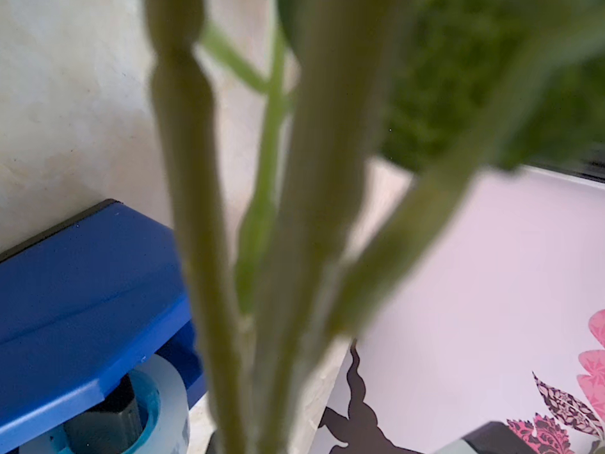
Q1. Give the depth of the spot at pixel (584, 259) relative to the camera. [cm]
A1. approx. 70.9cm

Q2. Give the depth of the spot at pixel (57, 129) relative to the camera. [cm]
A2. approx. 14.5cm

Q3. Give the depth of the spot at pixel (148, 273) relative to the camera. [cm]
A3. approx. 13.6cm

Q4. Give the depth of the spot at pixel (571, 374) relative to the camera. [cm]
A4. approx. 66.9cm

